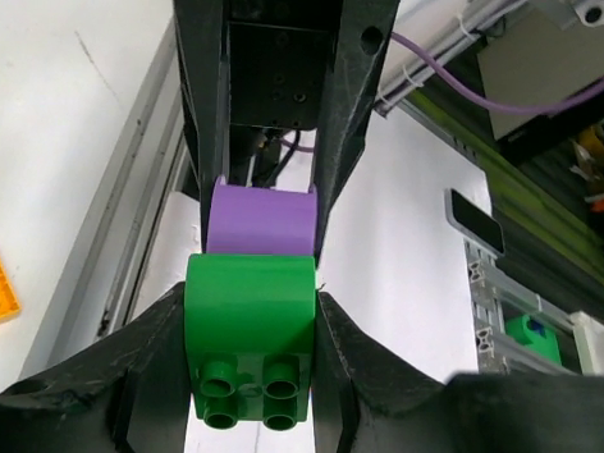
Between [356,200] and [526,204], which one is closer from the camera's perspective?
[356,200]

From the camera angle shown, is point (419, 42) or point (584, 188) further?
point (584, 188)

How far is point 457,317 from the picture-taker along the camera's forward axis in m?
0.762

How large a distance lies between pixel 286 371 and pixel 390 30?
0.121 meters

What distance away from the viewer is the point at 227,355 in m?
0.123

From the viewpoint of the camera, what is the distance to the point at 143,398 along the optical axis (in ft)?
0.265

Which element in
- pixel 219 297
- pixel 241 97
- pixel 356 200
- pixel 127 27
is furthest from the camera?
pixel 356 200

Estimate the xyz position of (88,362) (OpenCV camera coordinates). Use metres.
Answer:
(-0.037, 0.024, 0.084)

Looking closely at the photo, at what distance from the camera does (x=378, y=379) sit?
0.262 ft

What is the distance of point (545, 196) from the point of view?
3.917 m

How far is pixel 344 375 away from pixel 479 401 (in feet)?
0.163

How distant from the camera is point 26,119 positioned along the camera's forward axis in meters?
0.452

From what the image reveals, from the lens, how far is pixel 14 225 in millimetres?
404

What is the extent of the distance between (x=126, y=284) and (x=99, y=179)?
0.107 meters

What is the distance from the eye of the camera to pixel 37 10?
1.685ft

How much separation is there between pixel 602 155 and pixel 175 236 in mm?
4926

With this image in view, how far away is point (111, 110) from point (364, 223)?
1.198 ft

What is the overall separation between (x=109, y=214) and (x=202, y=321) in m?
0.389

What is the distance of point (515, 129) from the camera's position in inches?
149.47

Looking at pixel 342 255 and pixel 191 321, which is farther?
pixel 342 255

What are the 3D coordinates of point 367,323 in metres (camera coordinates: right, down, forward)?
(0.082, 0.121, 0.631)

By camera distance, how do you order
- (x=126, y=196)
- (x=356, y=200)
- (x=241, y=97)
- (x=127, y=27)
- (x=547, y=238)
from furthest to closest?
(x=547, y=238) > (x=356, y=200) > (x=127, y=27) > (x=126, y=196) > (x=241, y=97)

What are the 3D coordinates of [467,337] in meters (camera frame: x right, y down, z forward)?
(0.246, 0.165, 0.757)
